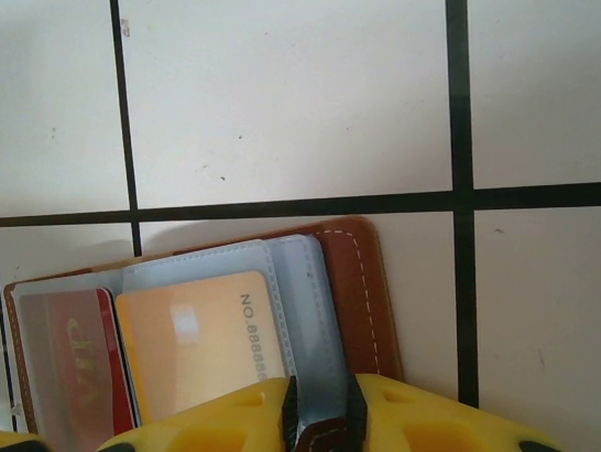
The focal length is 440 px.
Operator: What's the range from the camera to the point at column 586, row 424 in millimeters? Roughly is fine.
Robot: Estimated at 74 millimeters.
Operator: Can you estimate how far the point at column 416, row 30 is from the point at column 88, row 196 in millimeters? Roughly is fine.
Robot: I get 118 millimeters.
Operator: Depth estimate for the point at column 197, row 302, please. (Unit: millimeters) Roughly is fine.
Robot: Depth: 108 millimeters.
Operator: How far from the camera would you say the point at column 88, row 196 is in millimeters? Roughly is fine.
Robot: 150 millimeters, roughly.
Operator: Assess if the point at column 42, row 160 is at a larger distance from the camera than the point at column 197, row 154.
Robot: Yes
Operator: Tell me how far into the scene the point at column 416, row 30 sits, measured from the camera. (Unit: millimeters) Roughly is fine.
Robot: Roughly 85 millimeters from the viewpoint.
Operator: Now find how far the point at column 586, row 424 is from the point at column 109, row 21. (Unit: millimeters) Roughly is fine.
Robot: ~158 millimeters
